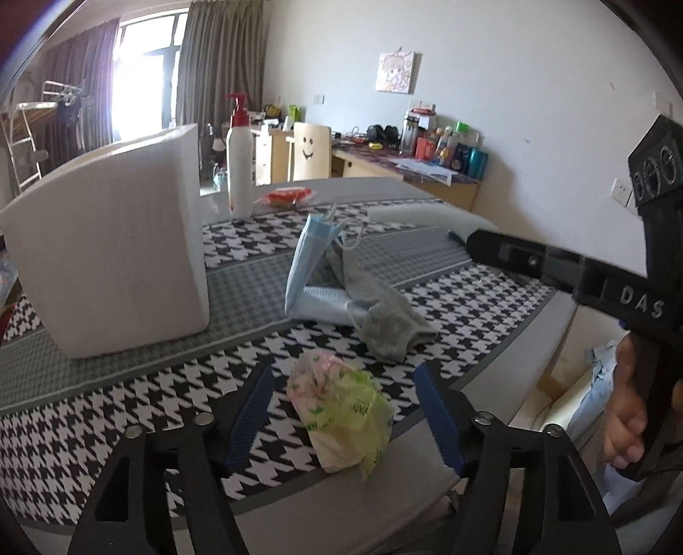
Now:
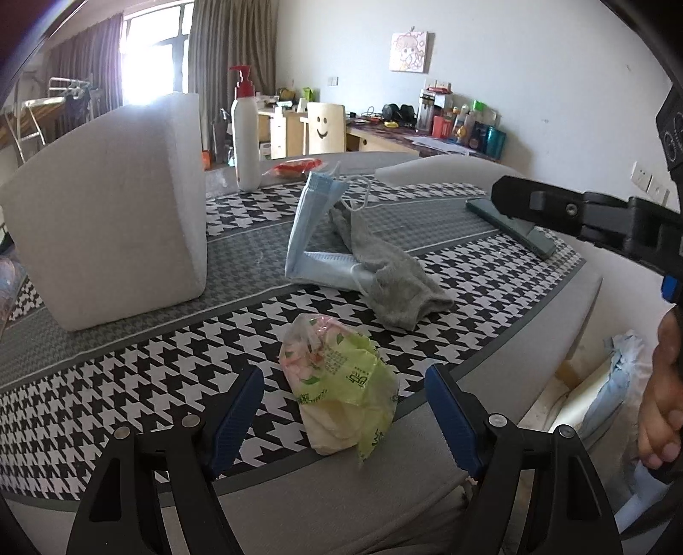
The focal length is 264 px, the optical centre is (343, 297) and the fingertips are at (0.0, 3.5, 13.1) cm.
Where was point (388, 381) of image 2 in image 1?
[385, 410]
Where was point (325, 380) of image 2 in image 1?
[330, 409]
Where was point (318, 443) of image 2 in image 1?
[326, 463]
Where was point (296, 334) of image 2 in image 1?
[302, 369]
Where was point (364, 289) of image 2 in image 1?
[358, 324]
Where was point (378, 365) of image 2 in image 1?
[377, 397]
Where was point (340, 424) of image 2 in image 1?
[345, 446]
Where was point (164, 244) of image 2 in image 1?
[169, 280]
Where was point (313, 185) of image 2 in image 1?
[312, 230]
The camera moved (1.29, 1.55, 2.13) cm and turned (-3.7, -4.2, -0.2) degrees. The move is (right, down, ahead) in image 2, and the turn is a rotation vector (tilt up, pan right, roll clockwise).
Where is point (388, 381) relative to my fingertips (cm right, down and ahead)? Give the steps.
In image 1: (385, 410)
Lens distortion: too large to triangulate
Depth ≈ 12.9 cm
Right of the camera ≈ 2.3 cm
Down from the camera ≈ 4.3 cm
Offset = (right, down, depth) - fingertips = (2.3, 4.3, 12.9) - (0.0, 3.5, 13.1) = (2.3, 0.8, -0.2) cm
Would closing now pinch that exact spot? maybe
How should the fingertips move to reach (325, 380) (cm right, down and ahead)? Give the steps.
In image 1: (330, 409)
Lens distortion: small
Corrected for the turn = (330, 409) rotated by (3.7, 4.2, 0.2) degrees = (349, 389)
Disparity in x = 349 - 325 = 24 px
Pixels from centre = 349 - 343 = 6 px
Depth = (focal length * move right - pixels from centre * move ahead) / disparity = (264 * 1.29 - 6 * 2.13) / 24 = (340.56 - 12.78) / 24 = 327.78 / 24 = 13.7 cm
Right of the camera ≈ -1.0 cm
Down from the camera ≈ 4.5 cm
Offset = (right, down, depth) - fingertips = (-1.0, 4.5, 13.7) - (0.0, 3.5, 13.1) = (-1.0, 1.0, 0.6) cm
Would closing now pinch that exact spot? maybe
